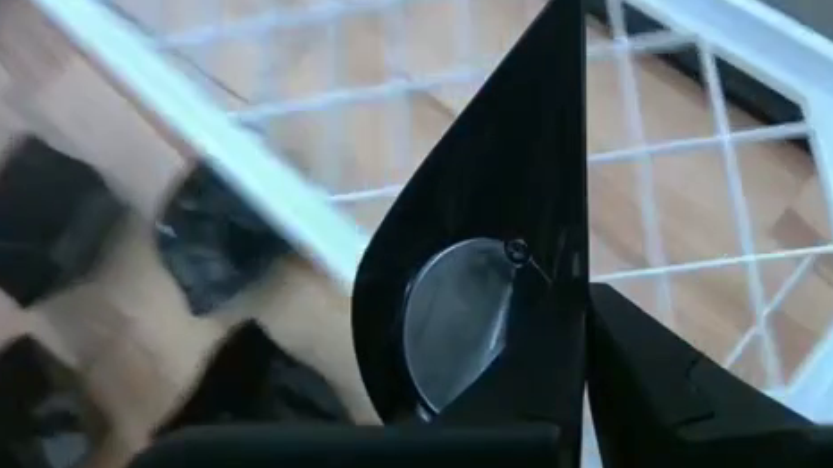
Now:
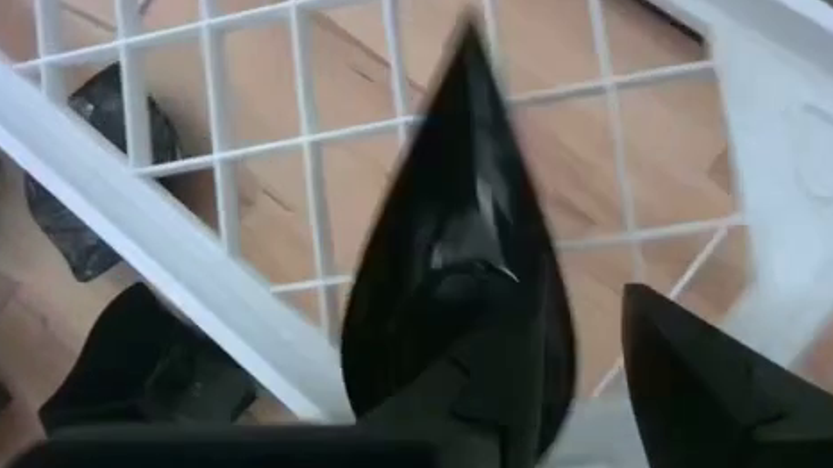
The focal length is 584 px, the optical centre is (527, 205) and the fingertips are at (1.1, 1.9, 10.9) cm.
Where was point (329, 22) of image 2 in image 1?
[436, 102]
